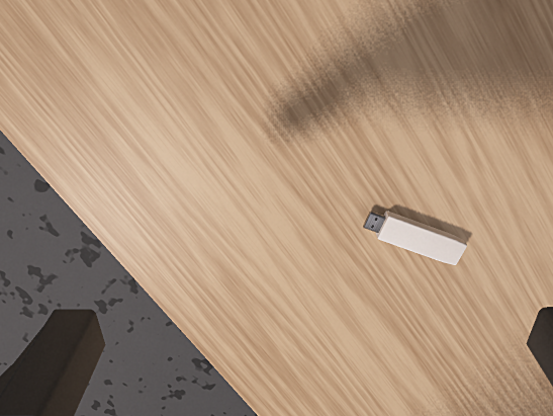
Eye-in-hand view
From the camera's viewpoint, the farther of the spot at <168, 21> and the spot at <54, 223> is the spot at <54, 223>.
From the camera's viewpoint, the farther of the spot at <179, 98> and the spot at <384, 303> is the spot at <384, 303>.
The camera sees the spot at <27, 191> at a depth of 19 centimetres.
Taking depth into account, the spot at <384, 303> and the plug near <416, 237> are 4 centimetres apart.
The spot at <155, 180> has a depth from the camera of 19 centimetres.
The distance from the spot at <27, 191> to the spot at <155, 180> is 6 centimetres.
